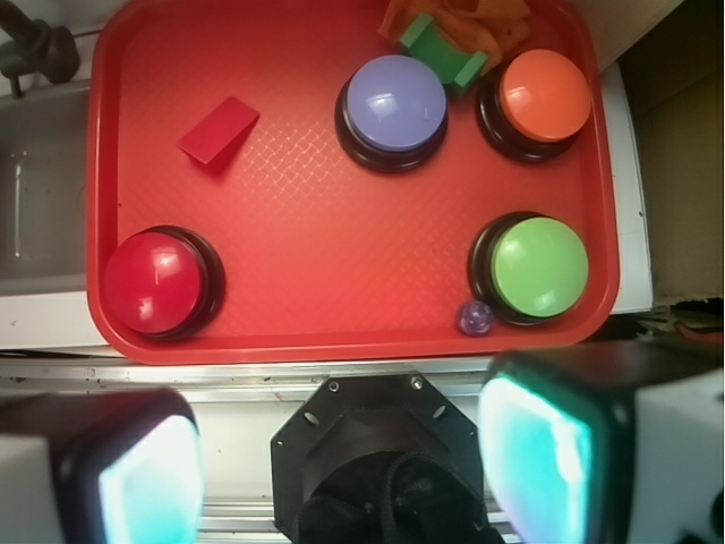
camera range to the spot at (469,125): 29.7 centimetres.
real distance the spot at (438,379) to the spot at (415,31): 26.7 centimetres.
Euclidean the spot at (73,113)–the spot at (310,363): 29.6 centimetres.
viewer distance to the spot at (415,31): 27.3 centimetres.
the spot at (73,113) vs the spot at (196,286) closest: The spot at (196,286).
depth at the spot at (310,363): 28.9 centimetres.
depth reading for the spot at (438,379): 29.0 centimetres.
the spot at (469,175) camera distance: 29.6 centimetres.
